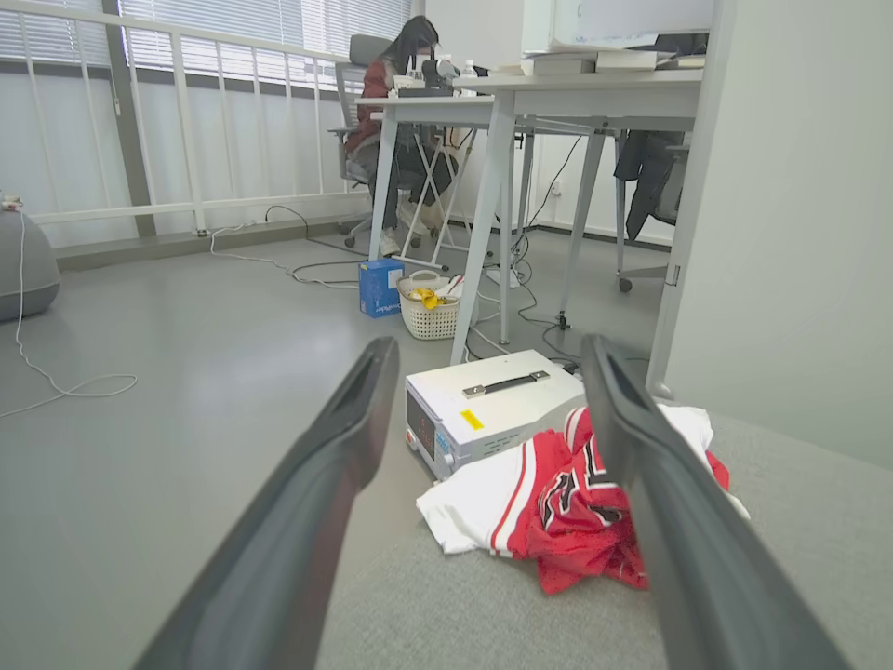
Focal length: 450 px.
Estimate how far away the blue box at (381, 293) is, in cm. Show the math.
Actual size ≈ 19.2 cm
Endpoints: (381, 259), (381, 316)
Apparent size = 316 − 259 = 57 px
Distance = focal length × actual size ÷ apparent size = 450 × 19.2 ÷ 57 = 151.6 cm
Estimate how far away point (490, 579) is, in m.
0.28
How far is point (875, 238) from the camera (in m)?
0.51
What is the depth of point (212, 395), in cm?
108.6
